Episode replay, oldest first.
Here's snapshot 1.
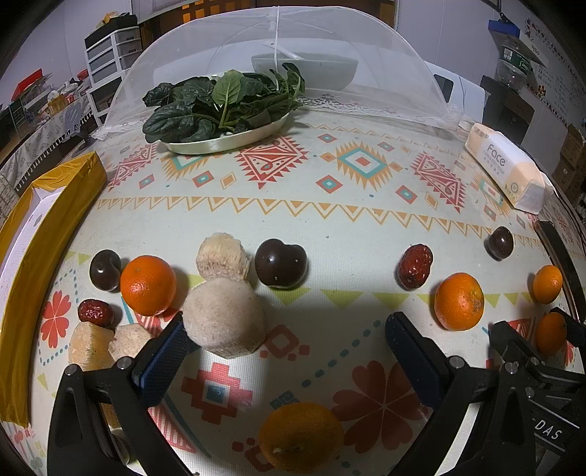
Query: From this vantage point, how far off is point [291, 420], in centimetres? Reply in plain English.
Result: Somewhere near 6.6 cm.
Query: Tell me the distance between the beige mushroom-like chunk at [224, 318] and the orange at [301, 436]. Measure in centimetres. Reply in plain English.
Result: They're about 5.6 cm apart.
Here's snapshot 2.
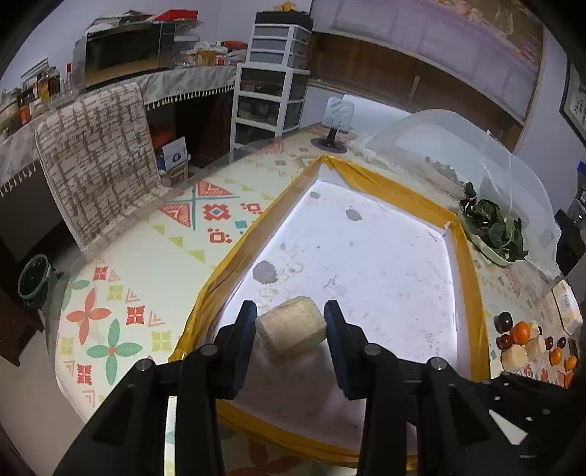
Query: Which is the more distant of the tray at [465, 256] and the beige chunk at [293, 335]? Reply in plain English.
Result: That's the tray.
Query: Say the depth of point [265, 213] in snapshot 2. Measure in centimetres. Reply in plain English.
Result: Roughly 18.9 cm.
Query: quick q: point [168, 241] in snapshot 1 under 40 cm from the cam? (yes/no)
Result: Yes.
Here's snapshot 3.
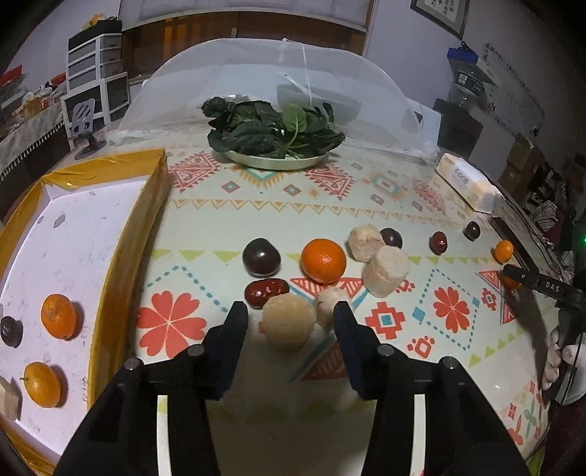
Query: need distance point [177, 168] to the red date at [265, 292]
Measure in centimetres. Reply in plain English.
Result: It's about 22.6 cm.
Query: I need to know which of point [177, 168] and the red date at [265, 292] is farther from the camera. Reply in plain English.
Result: Point [177, 168] is the more distant one.
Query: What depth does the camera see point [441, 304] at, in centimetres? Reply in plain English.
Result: Looks like 17.8 cm.
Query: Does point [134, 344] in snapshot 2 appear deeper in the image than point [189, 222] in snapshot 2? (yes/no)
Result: No.
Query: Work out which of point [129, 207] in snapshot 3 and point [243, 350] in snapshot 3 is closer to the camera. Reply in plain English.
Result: I'd say point [243, 350] in snapshot 3.
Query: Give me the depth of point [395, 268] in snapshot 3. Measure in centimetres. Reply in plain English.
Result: Its depth is about 15.8 cm.
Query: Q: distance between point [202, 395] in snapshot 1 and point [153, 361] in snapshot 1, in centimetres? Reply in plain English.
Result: Just about 4.1 cm.
